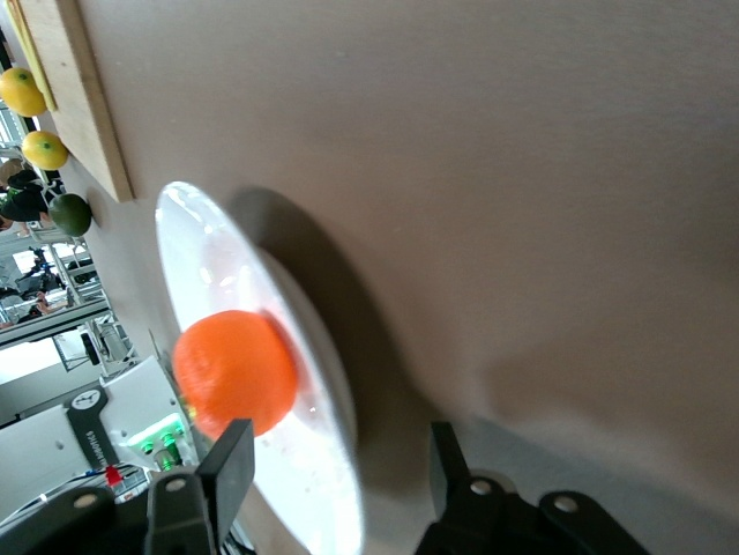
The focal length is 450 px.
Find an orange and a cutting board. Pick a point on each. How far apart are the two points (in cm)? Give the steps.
Orange: at (232, 361), depth ~ 22.3 cm
Cutting board: at (83, 121), depth ~ 47.4 cm
Offset across the image ~ 31.8 cm
Depth offset = 47.4 - 22.3 = 25.1 cm
Straight-line distance = sqrt(offset across the image**2 + depth offset**2) = sqrt(31.8**2 + 25.1**2) = 40.5 cm
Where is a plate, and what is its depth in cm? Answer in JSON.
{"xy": [216, 272], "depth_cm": 26.9}
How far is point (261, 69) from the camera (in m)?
0.185
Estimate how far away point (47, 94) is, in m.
0.582
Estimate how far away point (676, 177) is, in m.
0.082
